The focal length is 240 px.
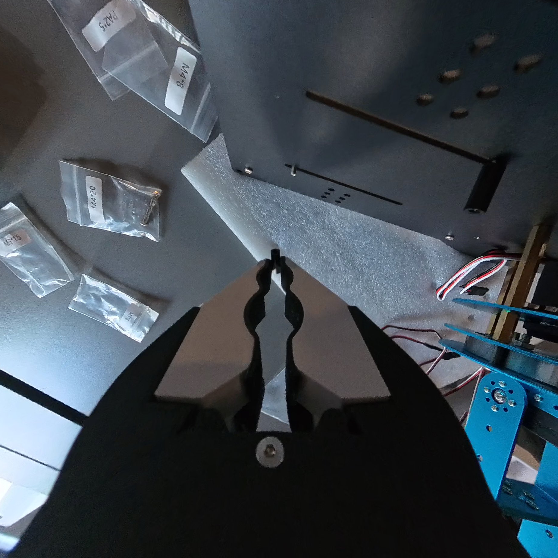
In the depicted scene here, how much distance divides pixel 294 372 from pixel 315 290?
0.139 feet

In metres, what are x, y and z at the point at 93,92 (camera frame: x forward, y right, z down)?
(0.144, -0.109, -0.108)

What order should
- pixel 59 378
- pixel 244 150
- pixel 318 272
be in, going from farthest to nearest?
pixel 59 378 → pixel 318 272 → pixel 244 150

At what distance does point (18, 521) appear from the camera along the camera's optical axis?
5.694 ft

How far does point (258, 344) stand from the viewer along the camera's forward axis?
80 mm

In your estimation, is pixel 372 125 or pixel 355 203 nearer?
pixel 372 125

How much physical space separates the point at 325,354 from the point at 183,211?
14.8 cm

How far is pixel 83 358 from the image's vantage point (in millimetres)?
225

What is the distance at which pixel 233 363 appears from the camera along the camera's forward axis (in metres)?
0.073

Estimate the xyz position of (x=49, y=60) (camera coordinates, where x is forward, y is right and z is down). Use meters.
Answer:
(0.137, -0.127, -0.121)

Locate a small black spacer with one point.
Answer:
(275, 259)

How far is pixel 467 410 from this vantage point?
0.928ft

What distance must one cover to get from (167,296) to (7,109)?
145 mm

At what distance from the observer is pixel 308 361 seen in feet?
0.241

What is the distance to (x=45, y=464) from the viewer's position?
29.1cm

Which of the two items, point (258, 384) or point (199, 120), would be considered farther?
point (199, 120)

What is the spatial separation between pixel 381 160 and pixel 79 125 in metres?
0.177

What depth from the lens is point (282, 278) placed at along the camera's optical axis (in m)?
0.127
